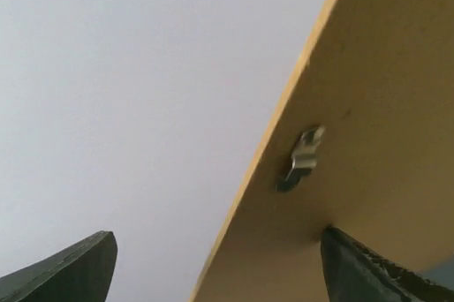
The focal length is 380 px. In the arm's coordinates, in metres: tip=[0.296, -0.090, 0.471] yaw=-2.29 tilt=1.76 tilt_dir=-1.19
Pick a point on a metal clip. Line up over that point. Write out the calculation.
Metal clip: at (303, 152)
Going straight down, the gripper lands at: (271, 258)
Offset right in the picture ≈ 0.050 m
Offset up in the picture ≈ -0.030 m, after correcting for the viewing angle (in raw pixels, the point is above the landing spot)
Picture right, in the arm's axes = (cos(yaw), sin(yaw)) = (cos(-2.29), sin(-2.29)) = (-0.659, -0.752)
Picture up, in the arm's axes = (-sin(yaw), cos(yaw)) = (0.752, -0.659)
Move = offset right × picture right + offset up × picture up = 0.050 × (-0.659, -0.752) + (-0.030) × (0.752, -0.659) = (-0.056, -0.018) m
Goal = tip + move = (0.296, -0.090) + (-0.056, -0.018) = (0.240, -0.108) m
Length of the move = √((-0.056)² + (-0.018)²) = 0.059 m
Lined up to begin with (within 0.02 m)? 0.059 ≥ 0.02, so no
